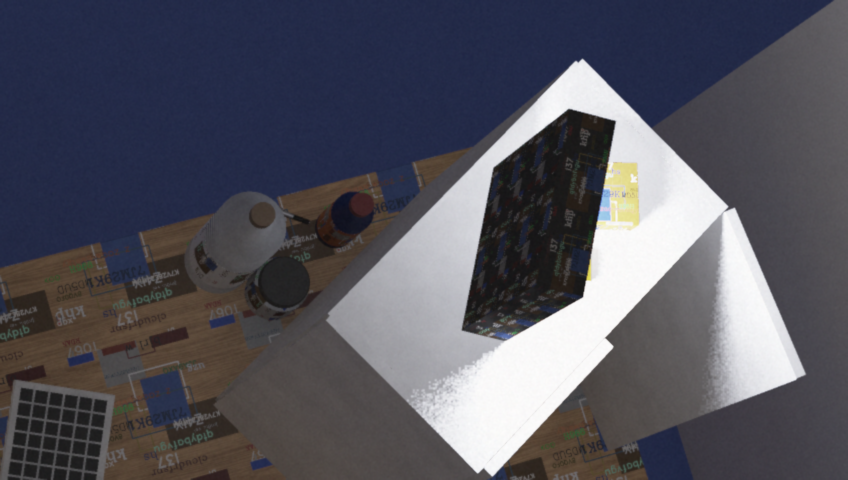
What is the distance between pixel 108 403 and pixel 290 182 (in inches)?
33.34

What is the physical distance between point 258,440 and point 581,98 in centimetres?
75.2

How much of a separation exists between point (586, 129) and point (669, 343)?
67.7cm

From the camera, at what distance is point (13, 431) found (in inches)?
143.87

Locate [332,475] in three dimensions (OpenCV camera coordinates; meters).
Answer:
(-0.113, 0.290, 3.559)

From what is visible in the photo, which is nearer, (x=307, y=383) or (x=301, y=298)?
(x=307, y=383)

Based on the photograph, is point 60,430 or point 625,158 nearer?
point 625,158

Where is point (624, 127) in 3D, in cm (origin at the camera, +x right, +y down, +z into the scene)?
(22.3, -12.5, 321.5)

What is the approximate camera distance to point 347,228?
3704 millimetres

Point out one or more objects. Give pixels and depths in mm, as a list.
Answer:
- jar [277,288]: 3690 mm

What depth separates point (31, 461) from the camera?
11.975 ft

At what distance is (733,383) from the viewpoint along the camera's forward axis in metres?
3.38

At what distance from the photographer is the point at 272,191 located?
4449 mm

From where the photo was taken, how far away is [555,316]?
3.15 metres

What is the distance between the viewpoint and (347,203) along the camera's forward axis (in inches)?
145.10

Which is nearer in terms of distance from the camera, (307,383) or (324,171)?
(307,383)

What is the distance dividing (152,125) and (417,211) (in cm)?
112.3

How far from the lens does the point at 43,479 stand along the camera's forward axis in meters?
3.65
